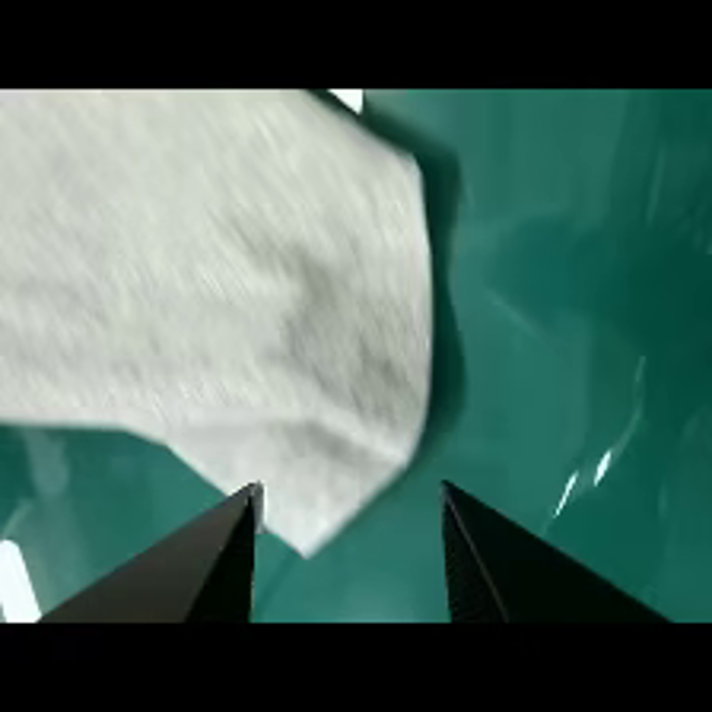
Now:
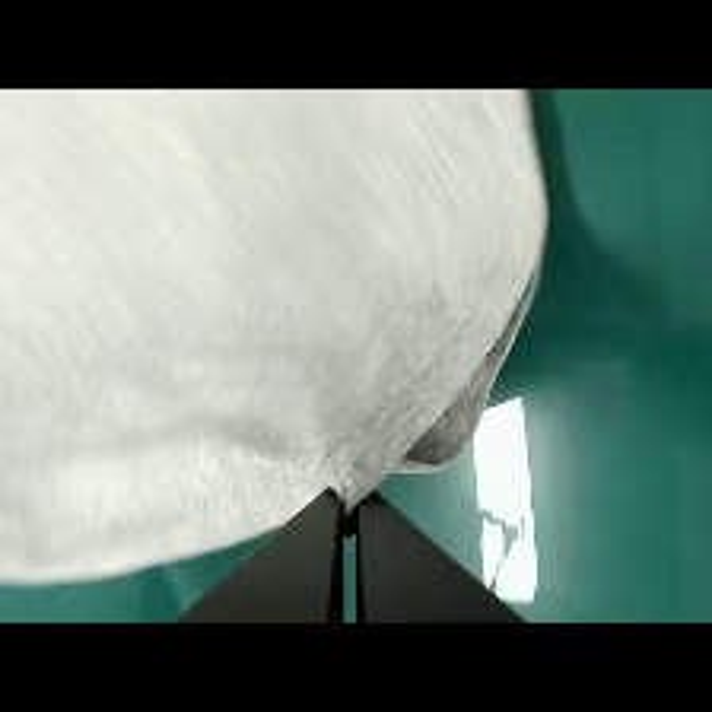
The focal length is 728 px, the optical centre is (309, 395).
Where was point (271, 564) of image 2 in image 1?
on the gripper
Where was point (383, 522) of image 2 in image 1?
on the gripper
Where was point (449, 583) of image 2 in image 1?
on the gripper
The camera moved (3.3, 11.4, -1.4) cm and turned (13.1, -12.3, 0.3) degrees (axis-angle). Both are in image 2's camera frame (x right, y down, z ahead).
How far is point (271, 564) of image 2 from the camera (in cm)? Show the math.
In image 1: it moves with the camera, so can't triangulate
Depth ≈ 12.2 cm
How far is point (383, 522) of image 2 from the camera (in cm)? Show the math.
In image 1: it moves with the camera, so can't triangulate
Depth ≈ 14.0 cm
